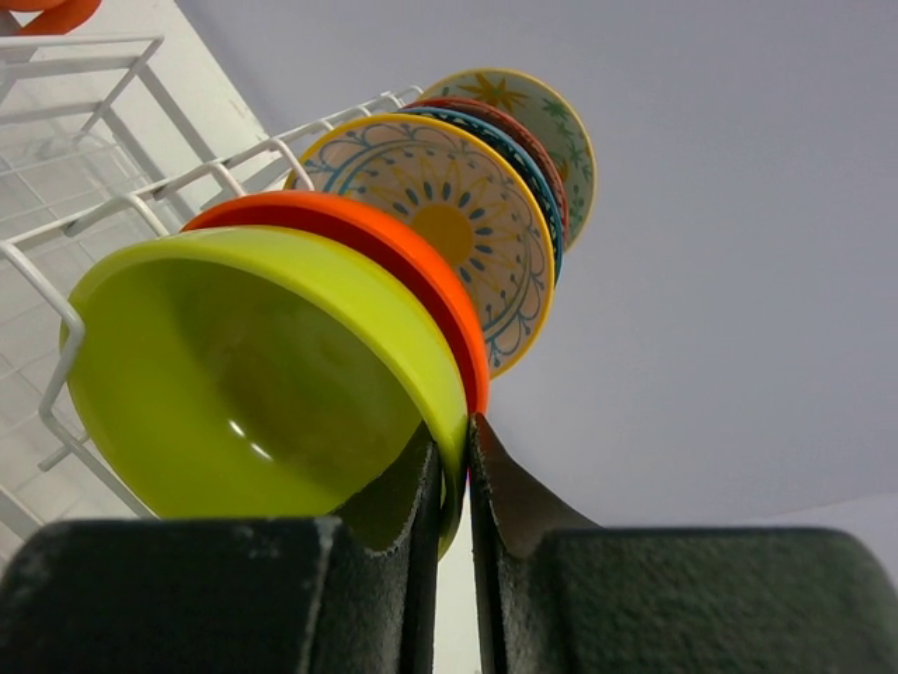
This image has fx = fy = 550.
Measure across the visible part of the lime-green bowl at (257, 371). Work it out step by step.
Actual size ≈ 10.2 cm
Opposite edges: (78, 355), (465, 401)
Apparent size = √((465 - 78)² + (401 - 355)²) = 390 px
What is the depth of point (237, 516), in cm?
17.4
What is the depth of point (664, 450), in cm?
71.8
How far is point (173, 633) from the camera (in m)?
0.030
